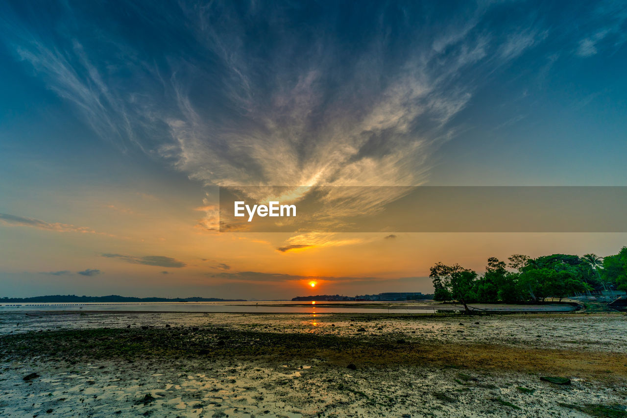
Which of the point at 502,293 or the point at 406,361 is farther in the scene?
the point at 502,293

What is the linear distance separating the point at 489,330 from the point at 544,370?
1515 centimetres

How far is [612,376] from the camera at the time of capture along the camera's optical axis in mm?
11273

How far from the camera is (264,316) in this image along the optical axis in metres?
49.3

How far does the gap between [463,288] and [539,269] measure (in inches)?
1626

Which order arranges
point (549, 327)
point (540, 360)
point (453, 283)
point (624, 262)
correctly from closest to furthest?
point (540, 360), point (549, 327), point (453, 283), point (624, 262)

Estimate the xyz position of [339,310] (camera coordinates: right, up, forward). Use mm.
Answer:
(7818, -30827, 79875)

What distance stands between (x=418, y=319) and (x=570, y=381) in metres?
30.2

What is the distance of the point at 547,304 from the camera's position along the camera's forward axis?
63.3 metres

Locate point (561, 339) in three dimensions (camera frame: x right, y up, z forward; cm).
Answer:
(1886, -990, 1997)

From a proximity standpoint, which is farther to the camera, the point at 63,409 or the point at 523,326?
the point at 523,326

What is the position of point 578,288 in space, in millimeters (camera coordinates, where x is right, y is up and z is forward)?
(77407, -23201, 76812)

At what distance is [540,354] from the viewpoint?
51.3 feet

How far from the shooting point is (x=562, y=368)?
1254 centimetres

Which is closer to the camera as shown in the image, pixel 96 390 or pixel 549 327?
pixel 96 390

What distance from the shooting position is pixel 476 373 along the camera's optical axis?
39.8ft

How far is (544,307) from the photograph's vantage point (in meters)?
57.3

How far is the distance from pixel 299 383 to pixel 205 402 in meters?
3.77

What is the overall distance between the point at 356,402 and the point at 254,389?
4017mm

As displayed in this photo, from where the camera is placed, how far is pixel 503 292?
78.9 meters

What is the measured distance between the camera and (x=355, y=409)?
27.6 feet

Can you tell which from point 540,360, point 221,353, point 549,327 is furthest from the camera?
point 549,327

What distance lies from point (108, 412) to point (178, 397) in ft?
6.64
